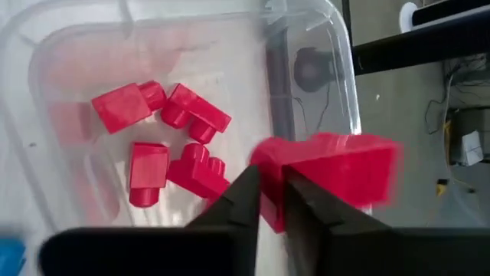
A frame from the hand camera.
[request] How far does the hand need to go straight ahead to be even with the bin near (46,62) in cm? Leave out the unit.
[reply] 12.5
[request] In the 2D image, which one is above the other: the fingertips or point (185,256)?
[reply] The fingertips
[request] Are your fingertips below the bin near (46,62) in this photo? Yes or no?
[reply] Yes
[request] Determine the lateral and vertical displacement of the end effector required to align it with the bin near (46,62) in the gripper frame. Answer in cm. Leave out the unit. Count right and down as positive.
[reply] [-18.1, -4.3]
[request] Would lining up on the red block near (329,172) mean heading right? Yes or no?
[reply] Yes
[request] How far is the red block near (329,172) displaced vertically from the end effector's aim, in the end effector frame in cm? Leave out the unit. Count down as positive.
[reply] -0.6
